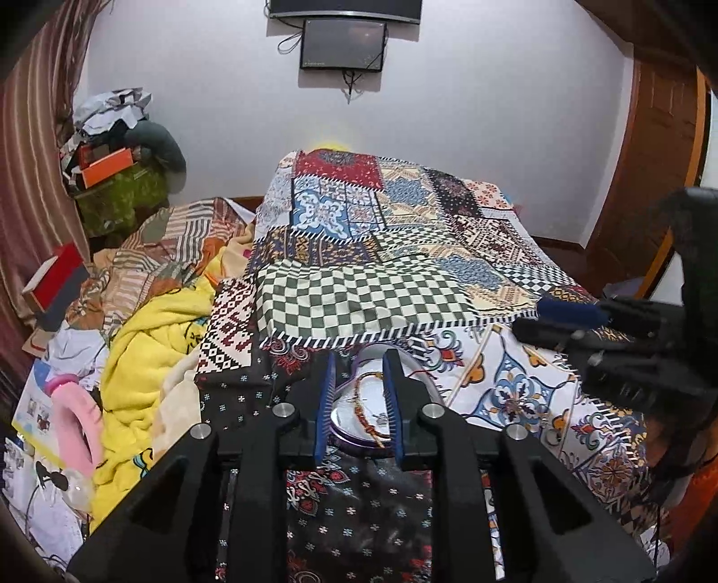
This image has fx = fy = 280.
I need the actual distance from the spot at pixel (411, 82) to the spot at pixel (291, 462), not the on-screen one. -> Roughly 155.6 centimetres in a straight line.
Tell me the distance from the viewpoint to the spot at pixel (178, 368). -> About 25.4 centimetres.
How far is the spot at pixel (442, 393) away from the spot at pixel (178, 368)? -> Straight line: 28.7 centimetres.
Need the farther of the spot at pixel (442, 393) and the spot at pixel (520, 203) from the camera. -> The farther one is the spot at pixel (520, 203).
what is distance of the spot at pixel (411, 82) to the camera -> Somewhere near 111.6 centimetres.
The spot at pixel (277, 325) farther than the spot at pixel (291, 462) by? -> 20.4 centimetres more distance.
